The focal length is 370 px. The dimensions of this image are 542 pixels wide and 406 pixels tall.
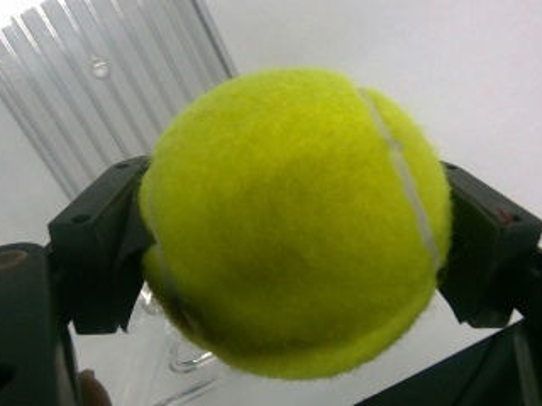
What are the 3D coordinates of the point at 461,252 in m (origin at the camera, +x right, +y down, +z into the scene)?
(0.040, 0.010, 0.077)

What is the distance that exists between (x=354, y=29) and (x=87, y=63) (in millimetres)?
130

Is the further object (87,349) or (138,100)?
(87,349)

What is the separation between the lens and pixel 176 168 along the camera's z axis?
5.9 centimetres

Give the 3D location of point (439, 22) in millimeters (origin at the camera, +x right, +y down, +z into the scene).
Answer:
(87, -93, 190)

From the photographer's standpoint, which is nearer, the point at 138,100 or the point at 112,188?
the point at 112,188

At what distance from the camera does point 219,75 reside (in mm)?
179

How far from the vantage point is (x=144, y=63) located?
0.172 meters

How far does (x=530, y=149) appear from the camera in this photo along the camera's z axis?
0.711 feet

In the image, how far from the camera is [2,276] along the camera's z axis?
0.207ft

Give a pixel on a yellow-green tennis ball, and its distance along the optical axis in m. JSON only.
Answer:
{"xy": [292, 222], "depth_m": 0.053}

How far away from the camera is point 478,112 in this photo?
206mm

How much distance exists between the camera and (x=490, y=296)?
0.073 metres

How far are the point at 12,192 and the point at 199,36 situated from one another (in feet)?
0.386

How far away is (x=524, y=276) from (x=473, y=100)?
163mm

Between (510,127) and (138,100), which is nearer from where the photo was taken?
(138,100)

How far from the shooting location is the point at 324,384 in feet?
0.776

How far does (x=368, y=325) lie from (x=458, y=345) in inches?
8.97
